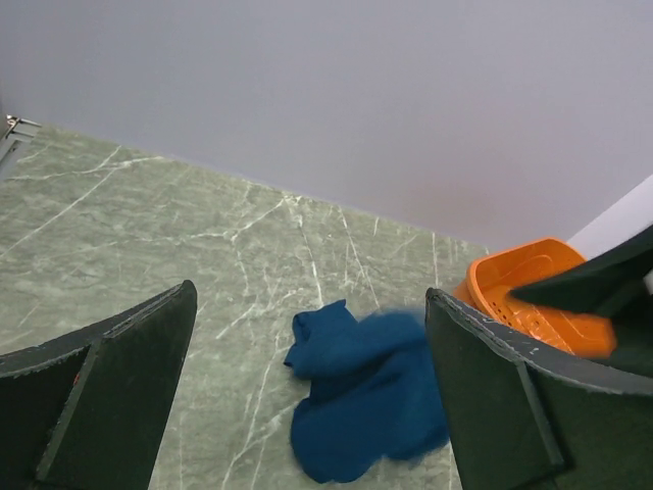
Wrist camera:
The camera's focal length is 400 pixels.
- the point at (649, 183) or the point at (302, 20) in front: the point at (302, 20)
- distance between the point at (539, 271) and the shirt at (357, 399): 53.8 cm
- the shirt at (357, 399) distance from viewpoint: 47.8 cm
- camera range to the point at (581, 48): 62.9 cm
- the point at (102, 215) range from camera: 57.2 cm
